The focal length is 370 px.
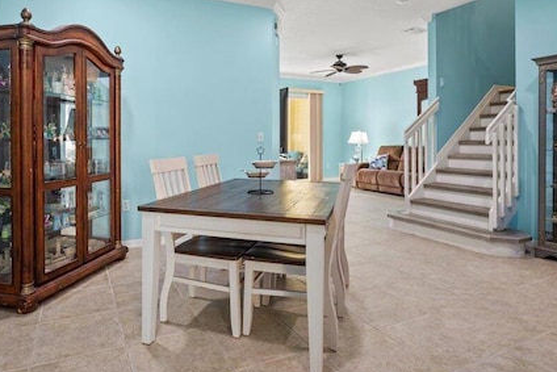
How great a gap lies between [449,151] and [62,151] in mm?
4512

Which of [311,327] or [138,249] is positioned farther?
[138,249]

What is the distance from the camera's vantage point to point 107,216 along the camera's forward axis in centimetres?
304

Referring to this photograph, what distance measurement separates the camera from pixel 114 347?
1911 mm

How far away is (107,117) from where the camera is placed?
2949 mm

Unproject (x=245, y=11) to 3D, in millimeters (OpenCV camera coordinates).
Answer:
(-389, -1990, 3987)

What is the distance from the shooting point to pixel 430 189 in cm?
470

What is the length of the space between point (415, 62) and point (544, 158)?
15.9 ft

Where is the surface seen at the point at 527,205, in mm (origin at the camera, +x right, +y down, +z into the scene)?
(2428, 170, 3908)

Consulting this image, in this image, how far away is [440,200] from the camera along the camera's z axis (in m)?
4.56

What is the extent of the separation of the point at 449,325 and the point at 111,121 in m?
2.82

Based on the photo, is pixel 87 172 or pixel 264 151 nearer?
pixel 87 172

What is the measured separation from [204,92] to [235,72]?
1.49 feet

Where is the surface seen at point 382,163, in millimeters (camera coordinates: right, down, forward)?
(2130, -500, 7867)

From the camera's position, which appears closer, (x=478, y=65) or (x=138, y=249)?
(x=138, y=249)

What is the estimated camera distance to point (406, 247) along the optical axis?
3.87 m

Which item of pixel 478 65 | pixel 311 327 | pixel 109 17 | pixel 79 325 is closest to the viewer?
pixel 311 327

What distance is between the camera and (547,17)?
358 centimetres

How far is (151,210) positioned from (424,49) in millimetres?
6350

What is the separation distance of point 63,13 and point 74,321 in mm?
2632

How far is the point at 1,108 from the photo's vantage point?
217cm

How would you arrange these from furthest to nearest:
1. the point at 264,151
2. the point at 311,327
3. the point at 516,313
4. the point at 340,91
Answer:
the point at 340,91
the point at 264,151
the point at 516,313
the point at 311,327

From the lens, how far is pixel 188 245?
2.16 m
